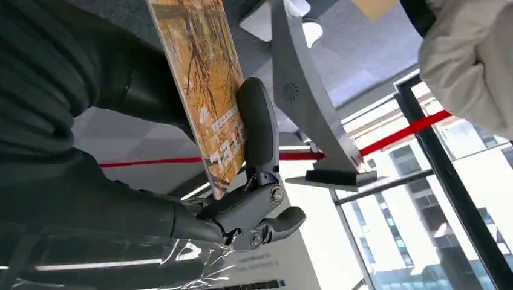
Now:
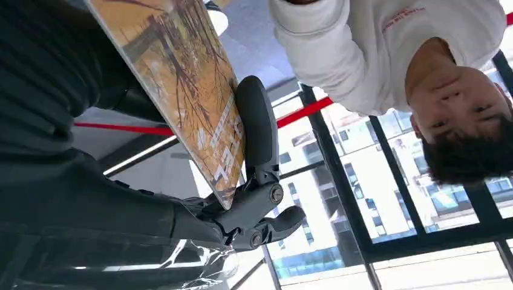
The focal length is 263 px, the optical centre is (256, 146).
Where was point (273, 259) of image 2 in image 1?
[371, 279]
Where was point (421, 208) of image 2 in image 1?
out of view
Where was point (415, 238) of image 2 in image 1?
out of view
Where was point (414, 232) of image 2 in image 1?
out of view
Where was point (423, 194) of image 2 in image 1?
out of view
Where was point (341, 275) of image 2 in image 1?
out of view
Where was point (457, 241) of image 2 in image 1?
out of view
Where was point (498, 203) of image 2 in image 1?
out of view
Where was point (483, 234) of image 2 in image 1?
out of view
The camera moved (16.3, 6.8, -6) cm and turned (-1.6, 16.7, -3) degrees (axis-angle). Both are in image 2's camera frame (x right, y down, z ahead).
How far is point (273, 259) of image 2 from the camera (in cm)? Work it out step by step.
Same point in image 1: (371, 279)
Lens distortion: small
With the camera's turn undone = (371, 279) rotated by (1.6, -16.7, 3) degrees = (281, 264)
Disparity in x = 281 − 273 = 8 px, too small to triangulate
Depth ≈ 368.8 cm
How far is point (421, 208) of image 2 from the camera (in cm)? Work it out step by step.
Same point in image 1: out of view, so can't triangulate
Depth ≈ 270.1 cm
